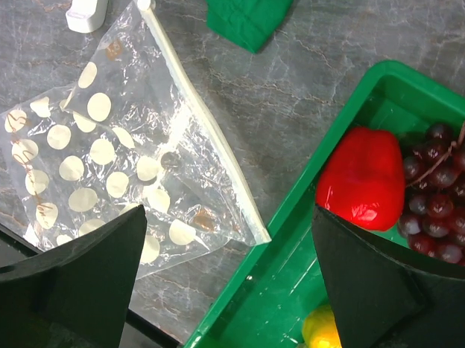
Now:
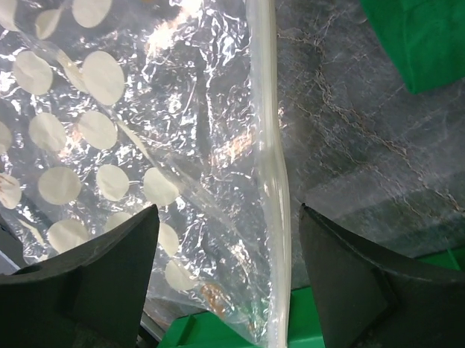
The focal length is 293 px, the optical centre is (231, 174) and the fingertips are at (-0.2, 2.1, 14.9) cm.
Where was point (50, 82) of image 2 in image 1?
[69, 137]
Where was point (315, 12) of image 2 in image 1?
[195, 44]
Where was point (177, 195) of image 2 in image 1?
[160, 167]
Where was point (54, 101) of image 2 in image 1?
[73, 147]
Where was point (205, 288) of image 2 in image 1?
[196, 216]
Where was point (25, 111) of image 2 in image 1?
[56, 161]
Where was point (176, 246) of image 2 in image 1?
[169, 202]
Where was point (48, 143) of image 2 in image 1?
[72, 176]
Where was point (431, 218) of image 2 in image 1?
[315, 116]
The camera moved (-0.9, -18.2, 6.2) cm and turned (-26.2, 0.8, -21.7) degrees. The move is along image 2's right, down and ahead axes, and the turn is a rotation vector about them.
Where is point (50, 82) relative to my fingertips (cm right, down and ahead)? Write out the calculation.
In image 1: (69, 137)
Lens distortion: small
Corrected for the turn = (69, 137) rotated by (26.2, -0.8, 21.7) degrees = (84, -98)
Disparity in y = -98 − 82 = -180 px
Pixels from centre = -98 − 174 = -272 px
Depth = (focal length × move down − pixels from centre × move ahead) ÷ disparity = (293 × (-18.2) − (-272) × 6.2) ÷ (-180) = (-5332.6 − (-1686.4)) ÷ (-180) = -3646.2 ÷ (-180) = 20.3 cm
Right of the camera ≈ -12.8 cm
Down from the camera ≈ -6.5 cm
From the fingertips = (right, down, depth) − fingertips = (-12.8, -6.5, 20.3) − (-0.2, 2.1, 14.9) = (-12.6, -8.6, 5.4) cm
Between the fingers? no
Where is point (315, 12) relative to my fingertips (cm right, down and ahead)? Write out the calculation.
In image 1: (195, 44)
Lens distortion: small
Corrected for the turn = (195, 44) rotated by (26.2, -0.8, 21.7) degrees = (280, -181)
Disparity in y = -181 − 12 = -193 px
Pixels from centre = -181 − 174 = -355 px
Depth = (focal length × move down − pixels from centre × move ahead) ÷ disparity = (293 × (-18.2) − (-355) × 6.2) ÷ (-193) = (-5332.6 − (-2201)) ÷ (-193) = -3131.6 ÷ (-193) = 16.2 cm
Right of the camera ≈ 4.7 cm
Down from the camera ≈ -9.1 cm
From the fingertips = (right, down, depth) − fingertips = (4.7, -9.1, 16.2) − (-0.2, 2.1, 14.9) = (4.9, -11.2, 1.3) cm
Between the fingers? no
